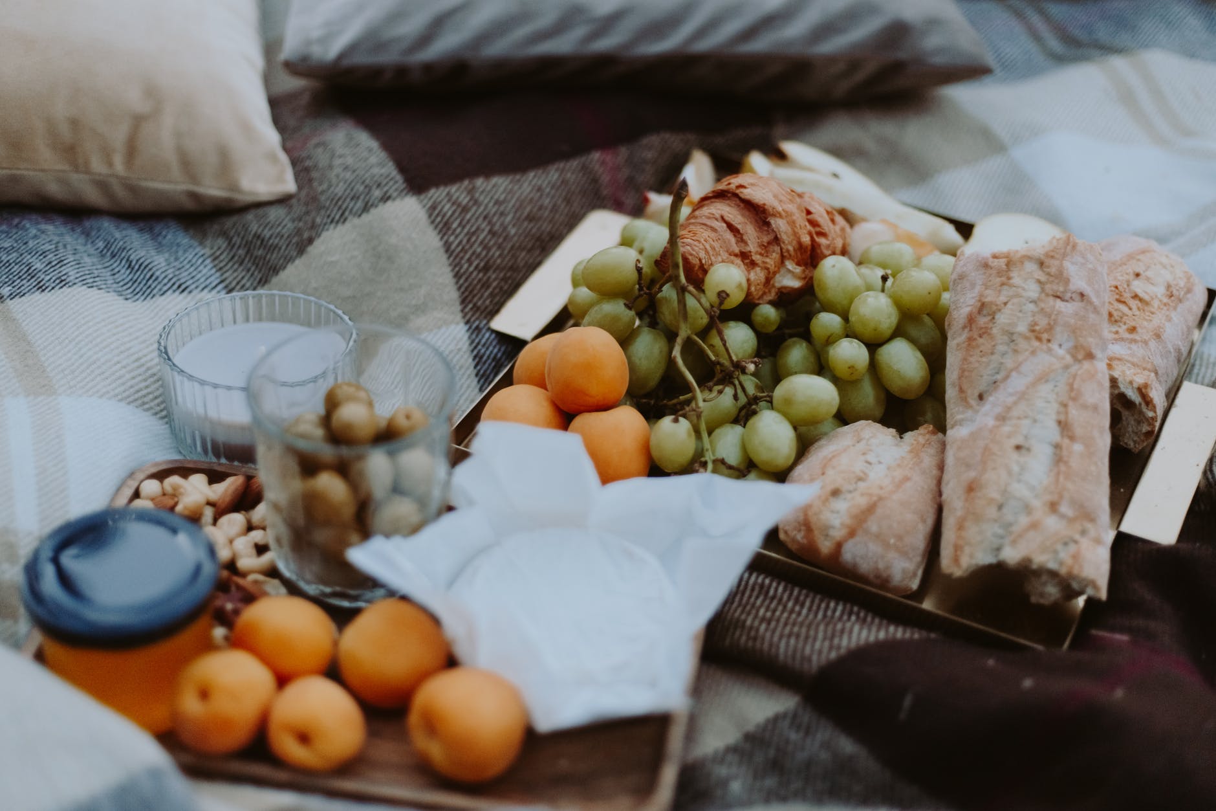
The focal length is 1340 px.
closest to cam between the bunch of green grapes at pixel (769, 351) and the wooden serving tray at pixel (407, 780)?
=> The wooden serving tray.
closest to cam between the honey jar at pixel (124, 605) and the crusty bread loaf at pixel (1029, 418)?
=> The honey jar.
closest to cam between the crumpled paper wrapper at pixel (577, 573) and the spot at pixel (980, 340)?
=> The crumpled paper wrapper at pixel (577, 573).
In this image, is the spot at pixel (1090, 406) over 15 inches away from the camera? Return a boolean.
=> True
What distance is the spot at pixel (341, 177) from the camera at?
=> 36.4 inches.
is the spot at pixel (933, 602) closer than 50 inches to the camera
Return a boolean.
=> True
